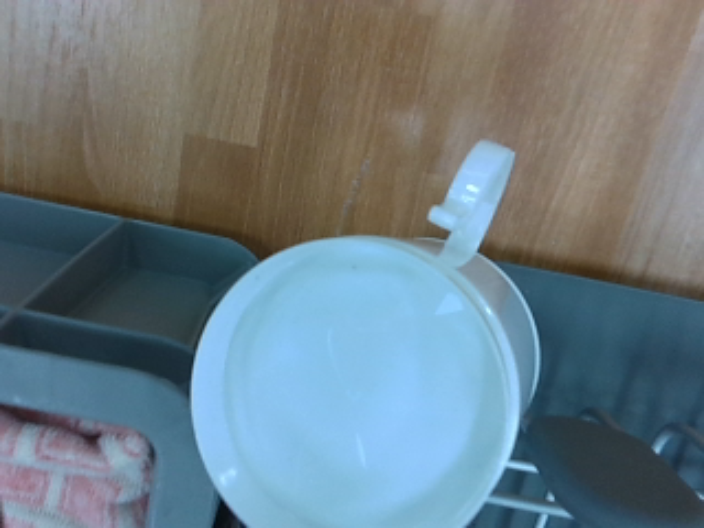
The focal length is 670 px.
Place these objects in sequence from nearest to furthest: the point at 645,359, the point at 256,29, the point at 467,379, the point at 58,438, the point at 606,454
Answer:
1. the point at 467,379
2. the point at 58,438
3. the point at 606,454
4. the point at 256,29
5. the point at 645,359

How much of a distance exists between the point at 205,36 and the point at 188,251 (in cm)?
7.9

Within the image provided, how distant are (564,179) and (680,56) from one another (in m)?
0.059

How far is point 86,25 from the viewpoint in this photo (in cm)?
24.0

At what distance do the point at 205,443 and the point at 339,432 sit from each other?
0.091 ft

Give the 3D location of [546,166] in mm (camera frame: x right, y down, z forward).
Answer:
(70, -37, 259)

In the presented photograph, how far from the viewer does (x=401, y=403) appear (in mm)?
141

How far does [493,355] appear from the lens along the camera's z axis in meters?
0.133

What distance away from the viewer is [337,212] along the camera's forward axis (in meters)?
0.264

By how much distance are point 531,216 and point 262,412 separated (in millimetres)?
158

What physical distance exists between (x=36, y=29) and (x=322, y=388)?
181mm

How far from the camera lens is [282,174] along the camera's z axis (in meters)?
0.259

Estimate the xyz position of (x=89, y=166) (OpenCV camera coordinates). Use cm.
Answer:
(-10.4, -3.7, 25.7)

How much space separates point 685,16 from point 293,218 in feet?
0.526

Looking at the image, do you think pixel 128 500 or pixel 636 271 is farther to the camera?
pixel 636 271

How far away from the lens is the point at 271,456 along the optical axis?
142 millimetres

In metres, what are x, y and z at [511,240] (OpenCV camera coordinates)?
(0.059, -0.009, 0.269)

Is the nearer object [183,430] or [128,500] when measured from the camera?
[183,430]

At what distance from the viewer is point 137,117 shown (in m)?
0.251

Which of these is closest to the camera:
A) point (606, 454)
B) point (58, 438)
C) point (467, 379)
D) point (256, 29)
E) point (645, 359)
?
point (467, 379)

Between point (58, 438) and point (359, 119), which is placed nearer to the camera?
point (58, 438)

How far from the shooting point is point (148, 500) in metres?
0.188

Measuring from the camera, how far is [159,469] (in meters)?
0.164
